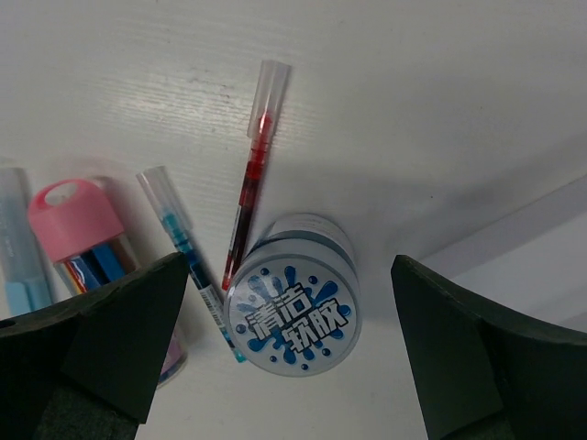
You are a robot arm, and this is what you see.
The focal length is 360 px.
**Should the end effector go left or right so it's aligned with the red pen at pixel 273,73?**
Left.

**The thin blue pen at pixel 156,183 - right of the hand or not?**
No.

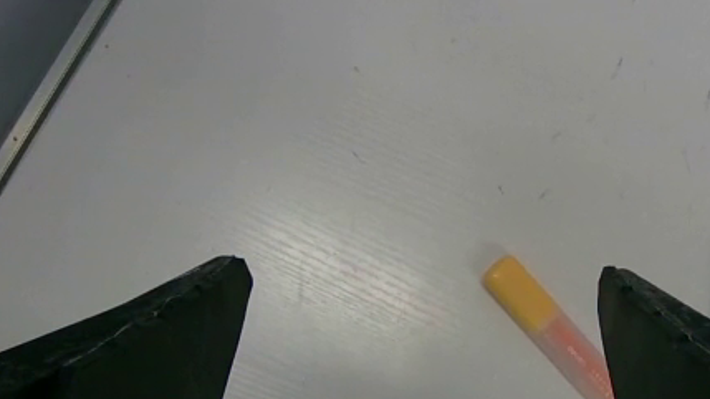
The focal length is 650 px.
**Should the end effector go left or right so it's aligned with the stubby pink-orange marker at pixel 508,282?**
Right.

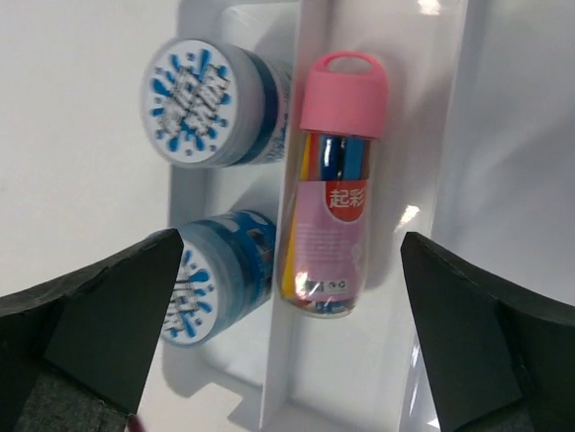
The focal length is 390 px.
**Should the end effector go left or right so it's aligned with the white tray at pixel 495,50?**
Right.

